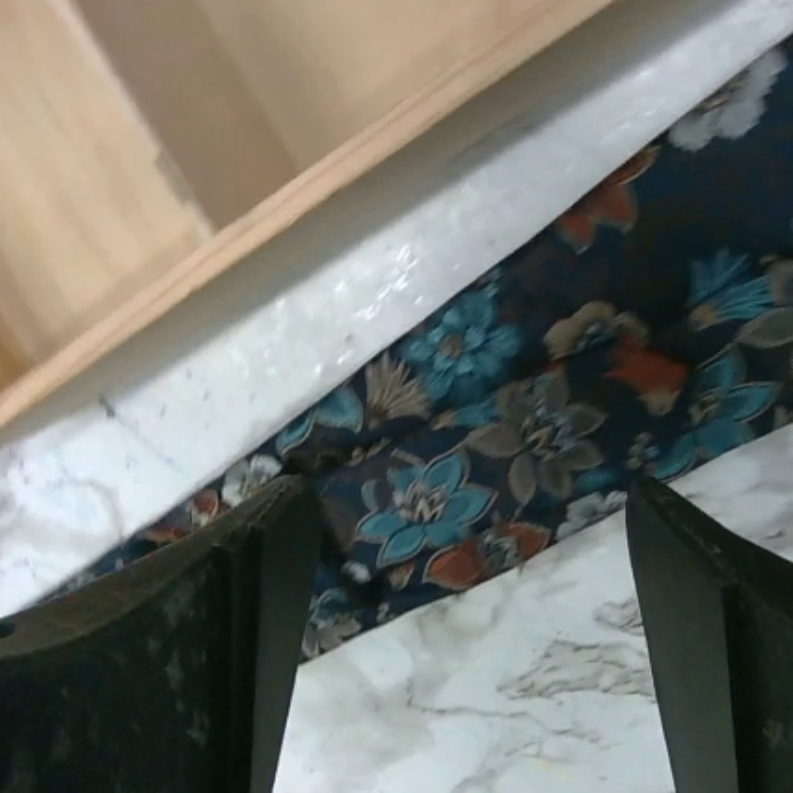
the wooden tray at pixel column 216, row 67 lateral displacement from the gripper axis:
left 0.06 metres
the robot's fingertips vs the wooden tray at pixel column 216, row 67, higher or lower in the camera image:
lower
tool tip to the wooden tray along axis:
0.08 metres
